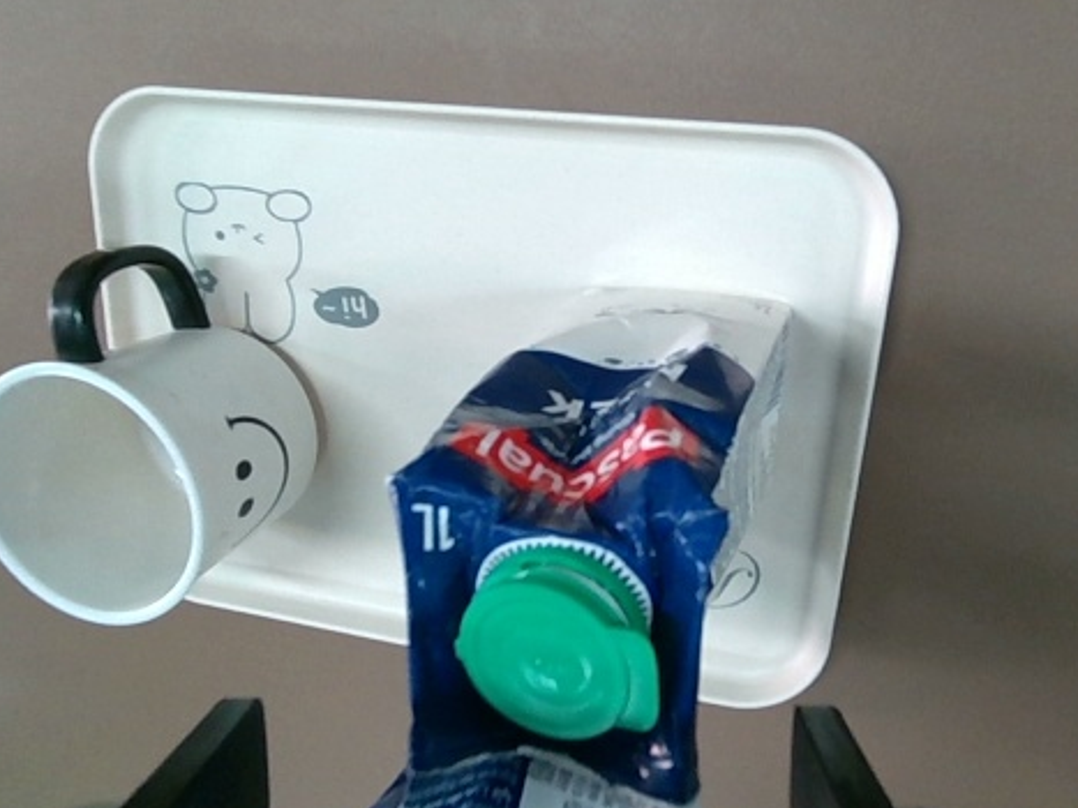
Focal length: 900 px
Measured across, the cup @ (121, 467) comes to 11cm.
Seen from the camera, the cup @ (121, 467) lies at a depth of 34cm.
Seen from the camera, the tray @ (402, 243) lies at a depth of 34cm.
